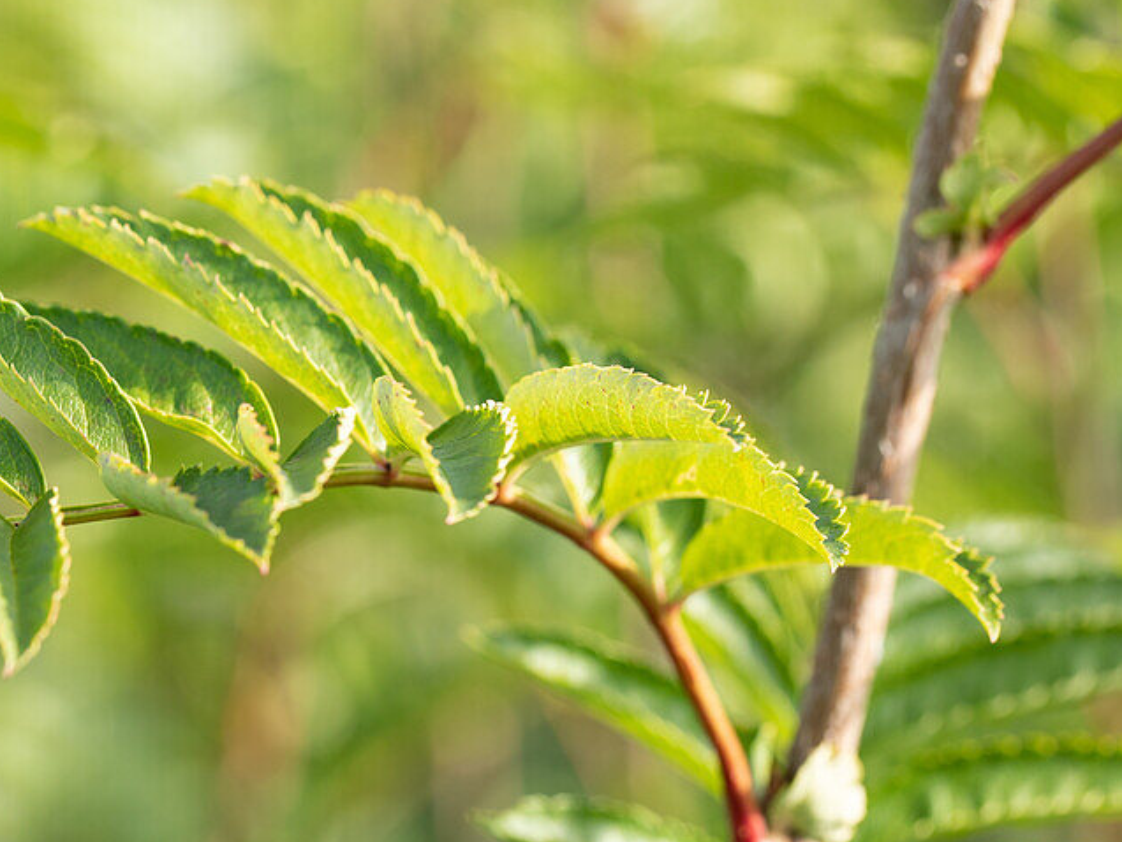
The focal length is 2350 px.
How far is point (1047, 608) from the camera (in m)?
0.33
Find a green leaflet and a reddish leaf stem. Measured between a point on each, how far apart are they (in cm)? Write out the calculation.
Green leaflet: at (231, 298), depth ≈ 26.4 cm
Reddish leaf stem: at (677, 650), depth ≈ 28.1 cm
Gap across the image ≈ 6.7 cm
Depth gap = 28.1 − 26.4 = 1.7 cm
Total distance = √(gap across the image² + depth gap²) = √(6.7² + 1.7²) = 6.9 cm
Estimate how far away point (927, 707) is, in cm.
32.7
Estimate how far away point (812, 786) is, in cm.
27.3
